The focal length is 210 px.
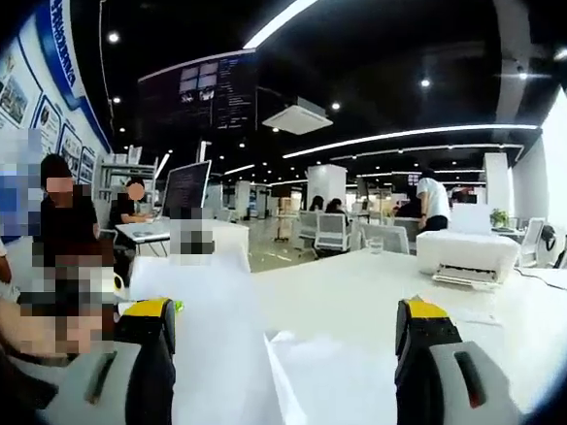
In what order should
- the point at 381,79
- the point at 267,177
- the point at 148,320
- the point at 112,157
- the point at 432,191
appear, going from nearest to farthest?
the point at 148,320 → the point at 432,191 → the point at 381,79 → the point at 112,157 → the point at 267,177

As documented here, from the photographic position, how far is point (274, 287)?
553mm

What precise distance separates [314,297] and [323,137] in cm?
462.2

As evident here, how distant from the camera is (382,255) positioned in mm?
927

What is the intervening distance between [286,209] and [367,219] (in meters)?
2.33

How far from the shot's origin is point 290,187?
17.982ft

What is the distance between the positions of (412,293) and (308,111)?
307.5cm

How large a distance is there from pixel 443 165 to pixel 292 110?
5.17 metres

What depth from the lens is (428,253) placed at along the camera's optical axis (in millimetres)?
587

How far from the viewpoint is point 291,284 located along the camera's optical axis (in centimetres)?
58.0

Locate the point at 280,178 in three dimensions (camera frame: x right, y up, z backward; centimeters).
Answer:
(-9.2, 92.6, -545.1)

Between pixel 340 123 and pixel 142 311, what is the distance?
437.3cm

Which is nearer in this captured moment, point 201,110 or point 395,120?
point 201,110

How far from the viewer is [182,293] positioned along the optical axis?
255 mm

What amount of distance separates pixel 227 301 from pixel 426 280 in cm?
62.6

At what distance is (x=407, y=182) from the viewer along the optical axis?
2.73 meters

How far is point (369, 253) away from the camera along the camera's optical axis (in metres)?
0.99

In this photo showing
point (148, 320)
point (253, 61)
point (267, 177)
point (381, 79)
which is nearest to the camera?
point (148, 320)

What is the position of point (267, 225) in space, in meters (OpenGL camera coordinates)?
(-0.427, -0.350, -5.447)

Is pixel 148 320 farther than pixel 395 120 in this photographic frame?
No

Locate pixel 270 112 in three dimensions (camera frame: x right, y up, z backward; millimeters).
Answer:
(-232, 1763, -3283)

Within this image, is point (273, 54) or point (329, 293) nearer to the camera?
point (329, 293)

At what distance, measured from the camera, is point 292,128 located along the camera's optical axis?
361.0cm
